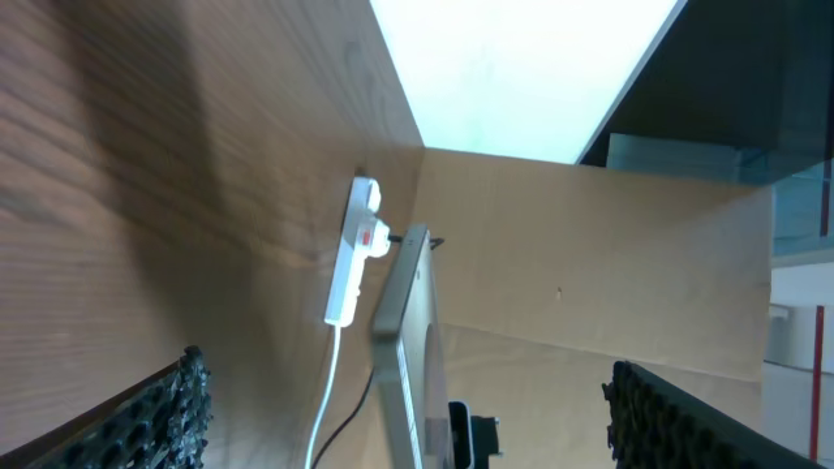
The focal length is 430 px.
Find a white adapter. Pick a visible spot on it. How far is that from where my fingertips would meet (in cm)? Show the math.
Where the fingertips would meet: pixel (416, 385), depth ≈ 9.5 cm
White adapter: pixel (362, 241), depth ≈ 57.7 cm
Ahead = object depth − fingertip depth = 57.7 − 9.5 = 48.2 cm
Right of the fingertips ≈ -7.7 cm
Down from the fingertips ≈ -2.5 cm
Total distance = √(ahead² + right² + down²) = √(48.2² + (-7.7)² + (-2.5)²) = 48.9 cm
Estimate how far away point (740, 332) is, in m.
0.851
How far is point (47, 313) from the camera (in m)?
0.206
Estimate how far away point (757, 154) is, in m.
0.869
